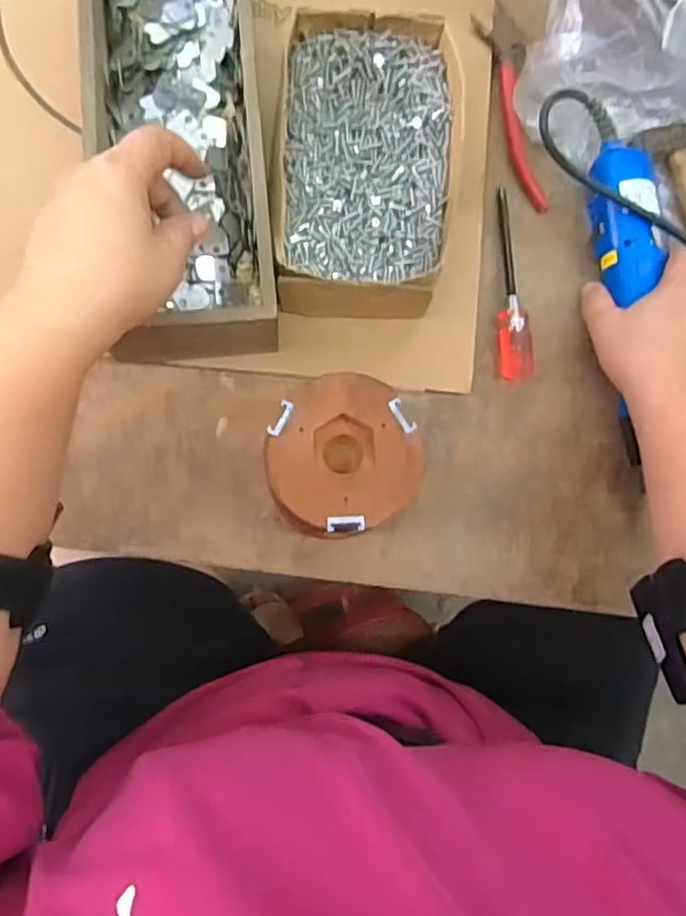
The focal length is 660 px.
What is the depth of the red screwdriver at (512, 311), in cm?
44.1
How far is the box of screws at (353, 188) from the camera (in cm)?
41.7
